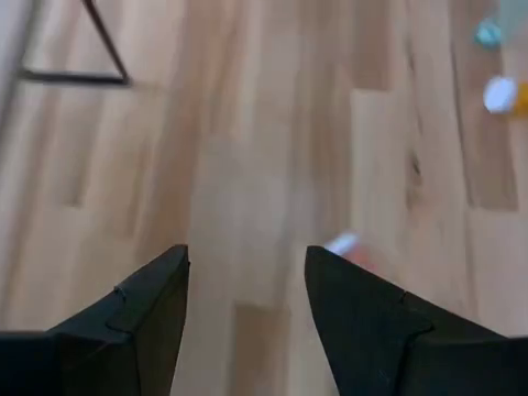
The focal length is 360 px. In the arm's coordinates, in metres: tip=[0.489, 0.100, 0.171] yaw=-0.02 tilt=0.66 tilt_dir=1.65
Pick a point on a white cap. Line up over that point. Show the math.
White cap: at (501, 88)
Where the gripper would land: (252, 293)
Offset right in the image ≈ 0.206 m
Offset up in the image ≈ 0.159 m
Image right, in the arm's axes = (cos(yaw), sin(yaw)) = (cos(-0.02), sin(-0.02)) = (1.000, -0.020)
Image up, in the arm's axes = (-sin(yaw), cos(yaw)) = (0.020, 1.000)
Move = offset right × image right + offset up × image up = 0.206 × (1.000, -0.020) + 0.159 × (0.020, 1.000) = (0.209, 0.155) m
New position = tip + move = (0.489, 0.100) + (0.209, 0.155) = (0.698, 0.255) m
Length of the move = √(0.209² + 0.155²) = 0.260 m
Lined up before the move (within 0.02 m)? 0.260 ≥ 0.02, so no
